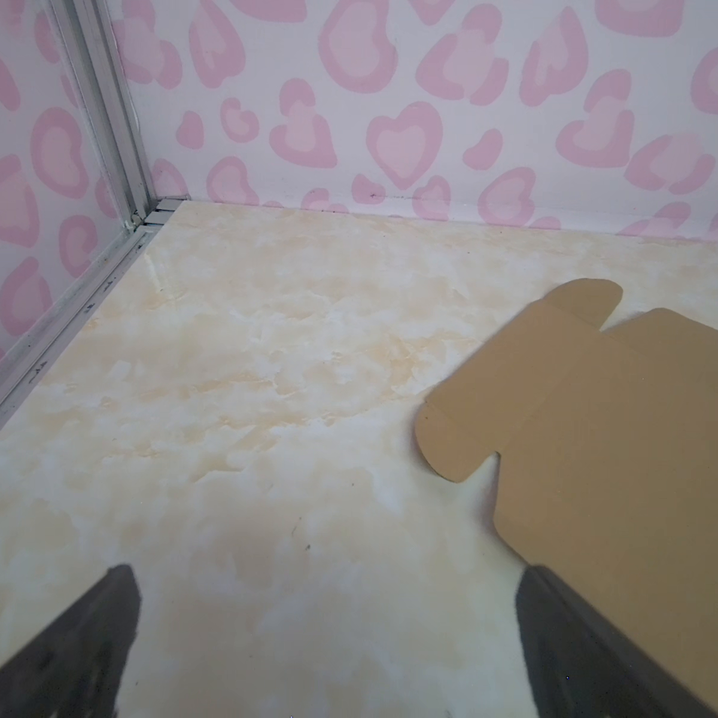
**How far would the fingers have to move in a straight line to touch the cardboard at (694, 487) in m?**
0.234 meters

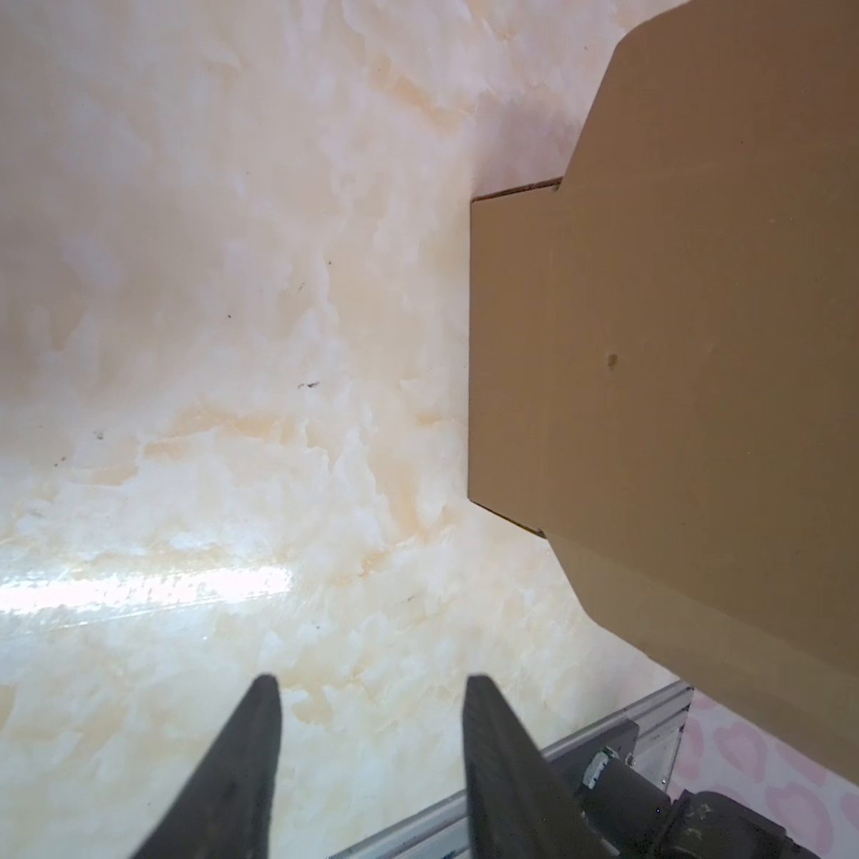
**How far would the fingers have to move in a straight line to touch the cardboard at (772, 404) in m?**
0.134 meters

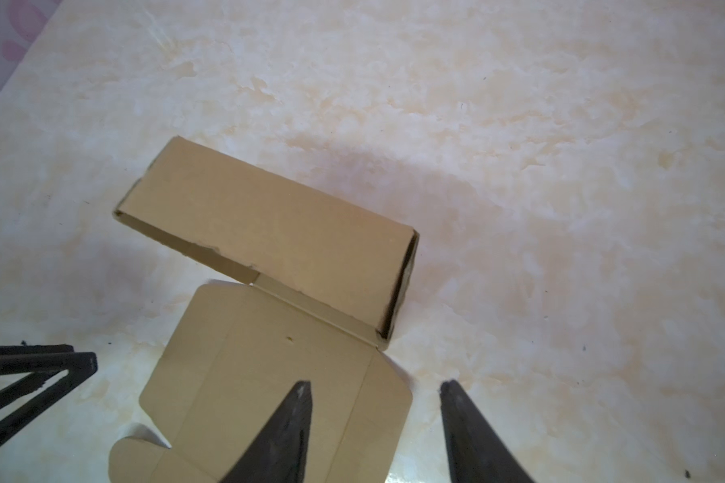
**How far would the fingers have to move in a straight line to touch the cardboard at (320, 259) in m?**
0.063 meters

